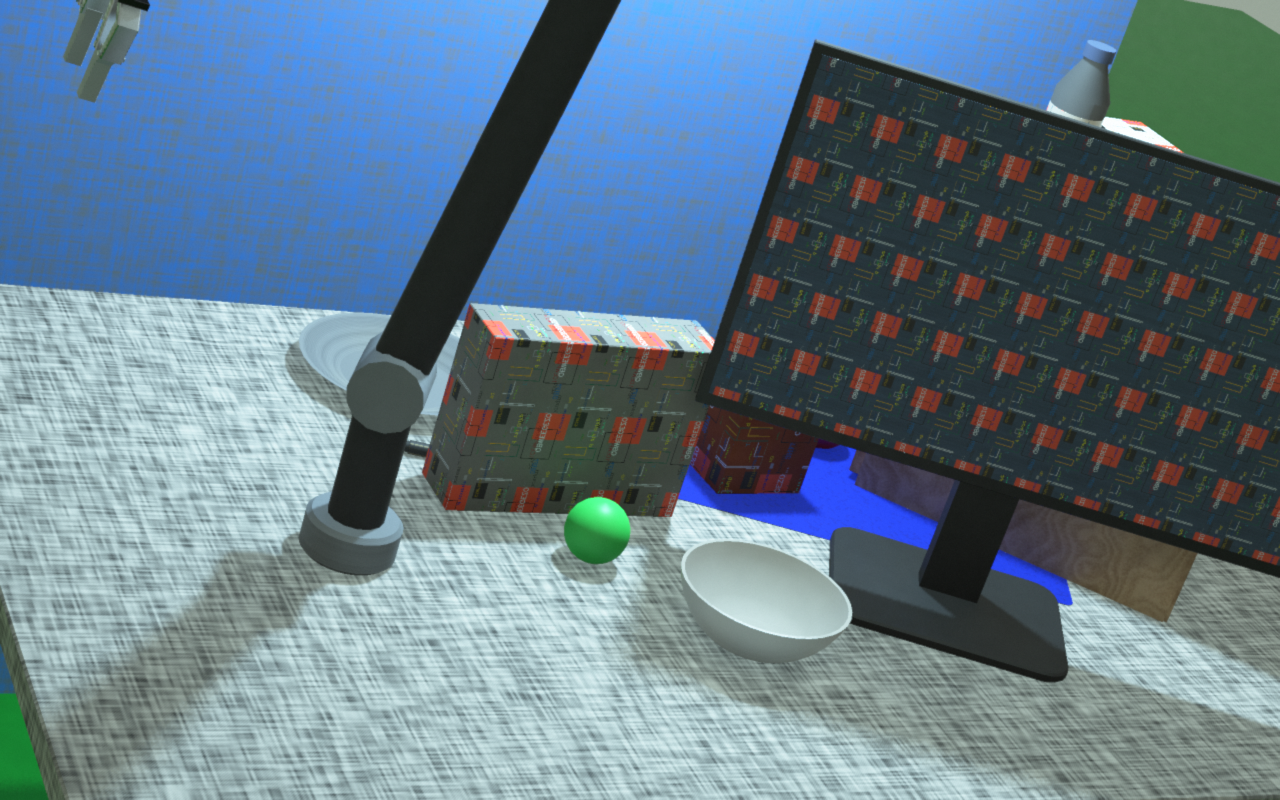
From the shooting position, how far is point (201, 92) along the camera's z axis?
2432 millimetres

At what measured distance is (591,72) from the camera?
8.545ft

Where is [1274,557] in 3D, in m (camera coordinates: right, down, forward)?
(0.558, 0.139, 2.073)

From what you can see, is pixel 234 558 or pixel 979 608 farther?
pixel 979 608

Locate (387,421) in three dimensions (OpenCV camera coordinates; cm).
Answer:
(-19.6, 1.7, 182.6)

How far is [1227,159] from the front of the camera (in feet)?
20.880

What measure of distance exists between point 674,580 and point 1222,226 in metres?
0.548

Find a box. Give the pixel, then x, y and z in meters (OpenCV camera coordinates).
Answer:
(568, 411), at (-0.061, 0.010, 2.019)

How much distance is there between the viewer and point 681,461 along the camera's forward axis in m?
2.099

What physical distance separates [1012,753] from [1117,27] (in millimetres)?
1224

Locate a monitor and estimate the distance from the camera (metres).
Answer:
[1008,339], 2.011 metres

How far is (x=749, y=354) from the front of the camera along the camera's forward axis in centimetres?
203.7

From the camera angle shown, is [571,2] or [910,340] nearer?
[571,2]

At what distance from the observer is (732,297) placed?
2.018 meters

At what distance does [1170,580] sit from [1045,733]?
0.303 metres

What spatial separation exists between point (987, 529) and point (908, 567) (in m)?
0.093

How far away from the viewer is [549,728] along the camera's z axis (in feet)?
5.804

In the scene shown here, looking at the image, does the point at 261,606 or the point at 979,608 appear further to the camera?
the point at 979,608

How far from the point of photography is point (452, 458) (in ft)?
6.599
